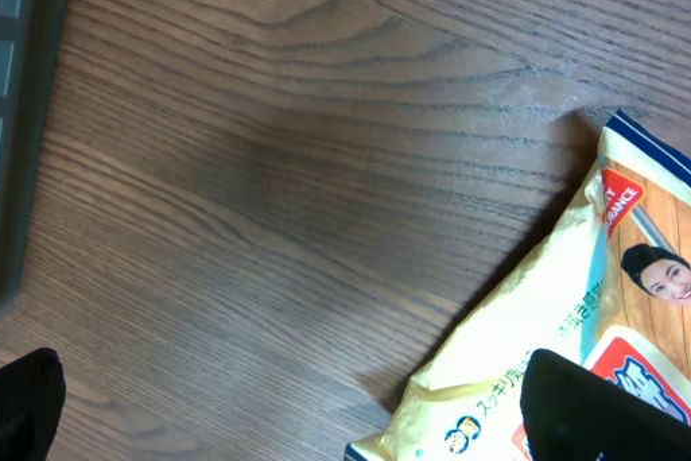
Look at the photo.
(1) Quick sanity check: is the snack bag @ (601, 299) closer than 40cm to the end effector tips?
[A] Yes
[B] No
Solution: A
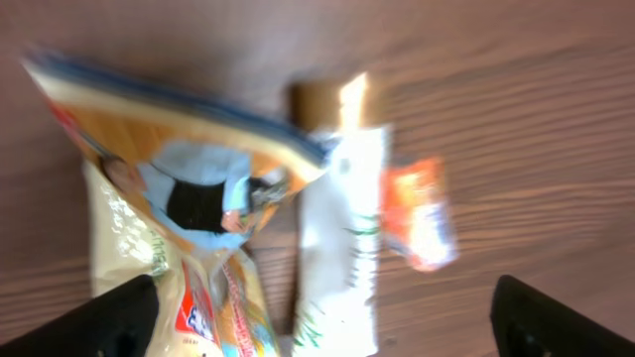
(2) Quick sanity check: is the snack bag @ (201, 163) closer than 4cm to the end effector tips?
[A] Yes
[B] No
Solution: B
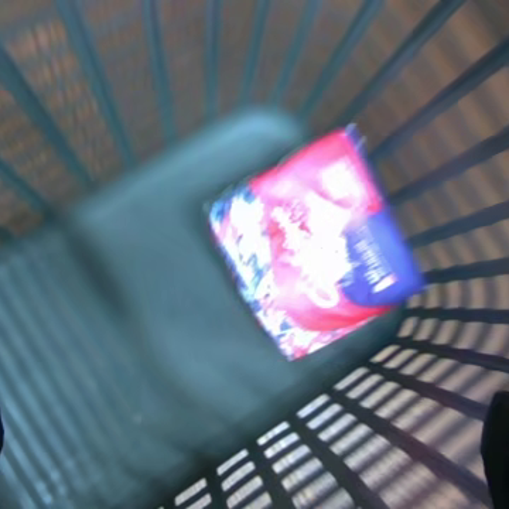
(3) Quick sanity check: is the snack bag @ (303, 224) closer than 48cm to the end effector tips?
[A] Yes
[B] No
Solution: A
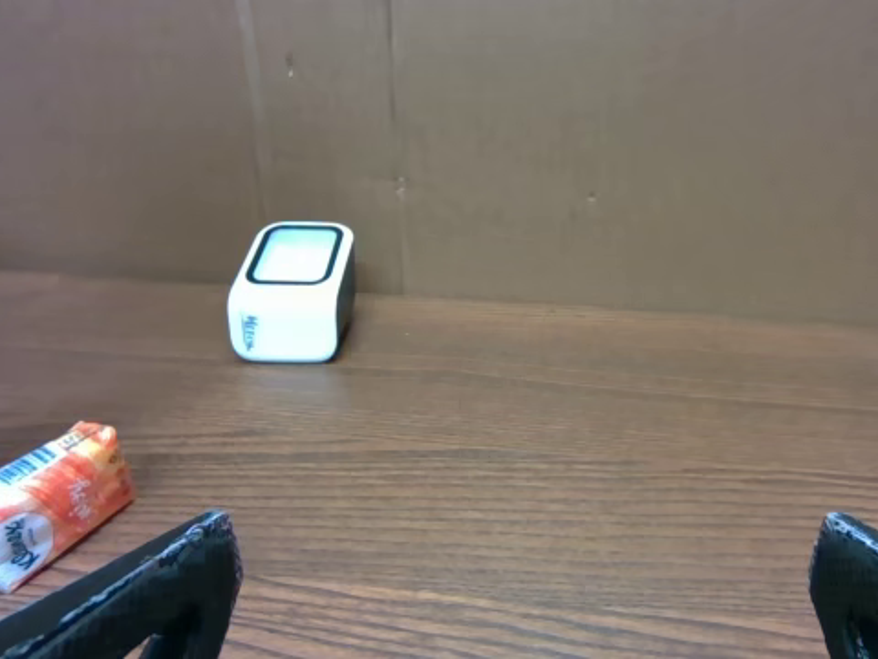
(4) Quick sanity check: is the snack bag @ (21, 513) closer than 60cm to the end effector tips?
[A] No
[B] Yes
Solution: B
